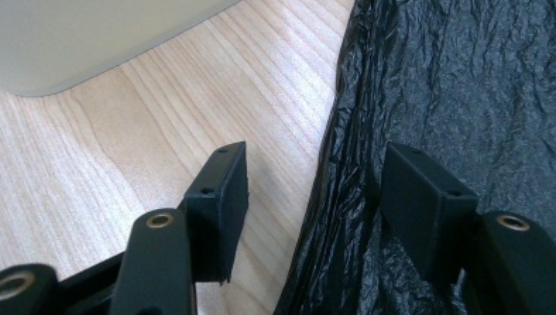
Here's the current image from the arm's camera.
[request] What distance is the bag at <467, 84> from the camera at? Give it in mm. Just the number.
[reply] 121
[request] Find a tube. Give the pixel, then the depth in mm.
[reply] No tube in this image
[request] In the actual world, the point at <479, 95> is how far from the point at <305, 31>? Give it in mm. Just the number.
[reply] 76
